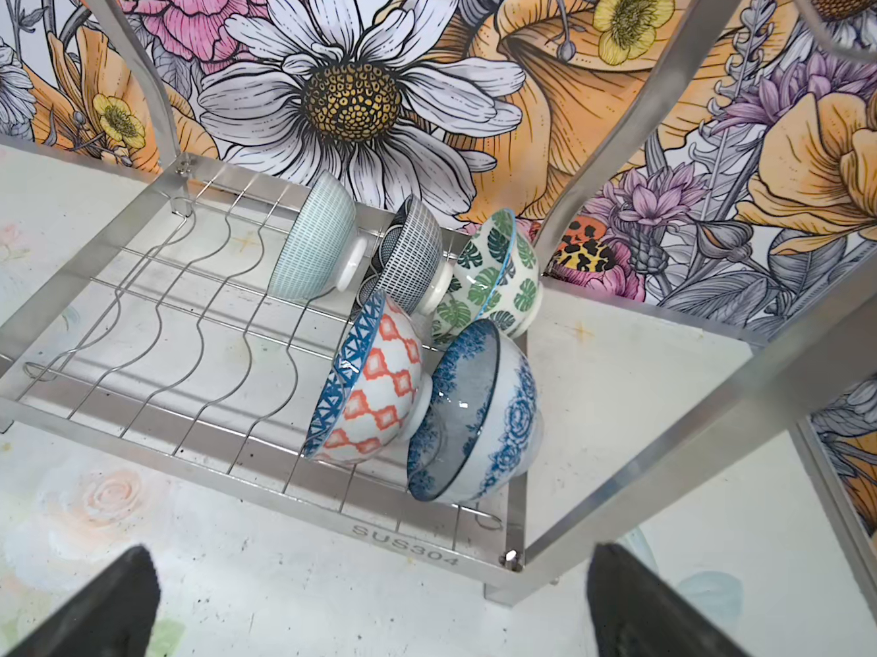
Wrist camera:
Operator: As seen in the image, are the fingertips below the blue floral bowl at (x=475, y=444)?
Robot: yes
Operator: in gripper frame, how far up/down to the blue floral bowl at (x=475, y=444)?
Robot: 74 mm down
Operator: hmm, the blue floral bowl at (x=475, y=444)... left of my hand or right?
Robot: right
